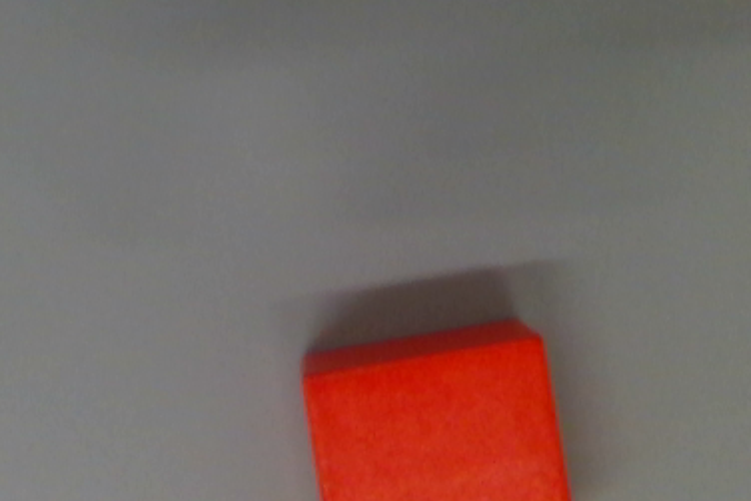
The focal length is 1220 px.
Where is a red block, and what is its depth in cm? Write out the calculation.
Pixel: (440, 464)
Opposite edges: (317, 485), (562, 444)
Apparent size = sqrt((562 - 317)^2 + (485 - 444)^2) = 248 px
Physical size: about 4.6 cm
Depth = focal length * physical size / apparent size = 1220 * 4.6 / 248 = 22.6 cm
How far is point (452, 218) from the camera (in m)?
0.243
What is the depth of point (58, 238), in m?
0.242
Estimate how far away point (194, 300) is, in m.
0.243
